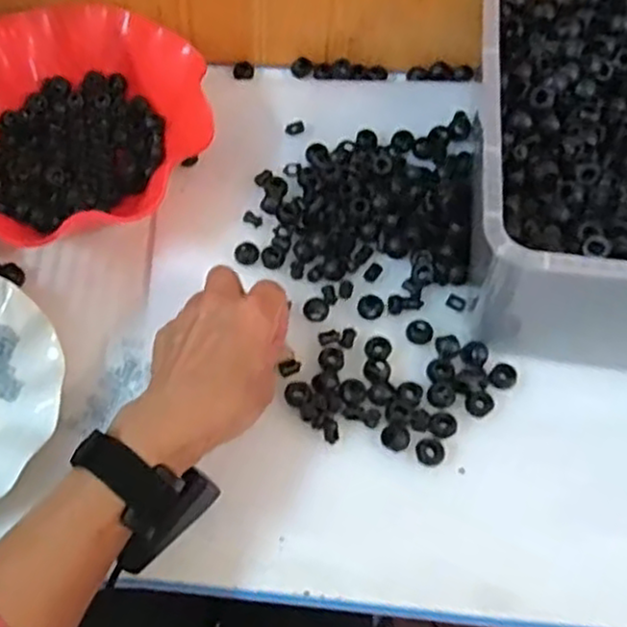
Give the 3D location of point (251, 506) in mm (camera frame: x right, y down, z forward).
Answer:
(-41, 121, 448)

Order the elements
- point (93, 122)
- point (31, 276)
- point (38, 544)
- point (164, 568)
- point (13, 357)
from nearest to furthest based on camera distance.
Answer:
point (38, 544), point (164, 568), point (13, 357), point (31, 276), point (93, 122)

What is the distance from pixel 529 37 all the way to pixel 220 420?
0.329 meters

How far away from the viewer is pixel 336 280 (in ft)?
1.727

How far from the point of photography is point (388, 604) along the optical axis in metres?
0.437

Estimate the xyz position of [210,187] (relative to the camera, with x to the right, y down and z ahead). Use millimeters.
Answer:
(-83, -96, 565)

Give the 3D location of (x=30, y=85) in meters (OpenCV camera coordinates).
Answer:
(-0.241, -0.191, 0.599)

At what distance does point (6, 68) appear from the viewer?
592 mm

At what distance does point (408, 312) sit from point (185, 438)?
0.205m

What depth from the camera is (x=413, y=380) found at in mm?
489

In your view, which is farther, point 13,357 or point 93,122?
point 93,122

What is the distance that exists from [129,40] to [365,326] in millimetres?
301

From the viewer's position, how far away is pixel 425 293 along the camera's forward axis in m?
0.526

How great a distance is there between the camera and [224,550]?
43.6 cm

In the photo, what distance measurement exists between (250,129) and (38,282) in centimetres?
20.9

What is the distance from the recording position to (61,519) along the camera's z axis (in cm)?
34.3

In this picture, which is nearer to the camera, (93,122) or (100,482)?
(100,482)

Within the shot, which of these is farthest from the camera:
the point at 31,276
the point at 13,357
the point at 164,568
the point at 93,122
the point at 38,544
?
the point at 93,122

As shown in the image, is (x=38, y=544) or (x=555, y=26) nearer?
(x=38, y=544)

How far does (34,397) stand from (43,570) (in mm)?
158

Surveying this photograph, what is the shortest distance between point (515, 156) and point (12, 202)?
0.358 metres

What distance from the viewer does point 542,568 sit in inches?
17.61

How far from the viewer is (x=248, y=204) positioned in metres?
0.552
